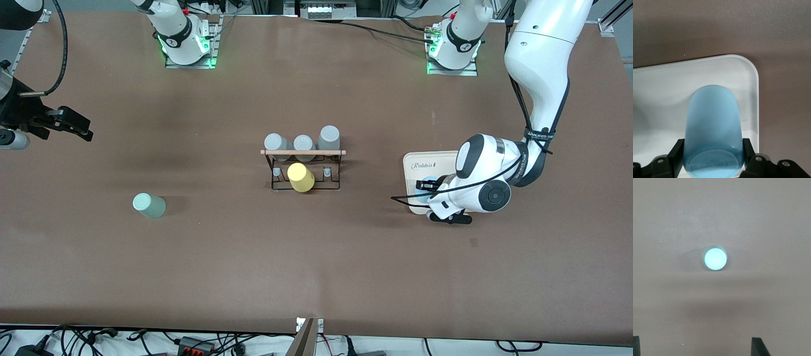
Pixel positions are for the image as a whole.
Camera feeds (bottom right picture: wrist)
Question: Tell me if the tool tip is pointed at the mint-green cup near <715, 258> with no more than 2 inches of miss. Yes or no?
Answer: No

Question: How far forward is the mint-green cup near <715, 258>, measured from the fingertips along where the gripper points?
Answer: 13.0 inches

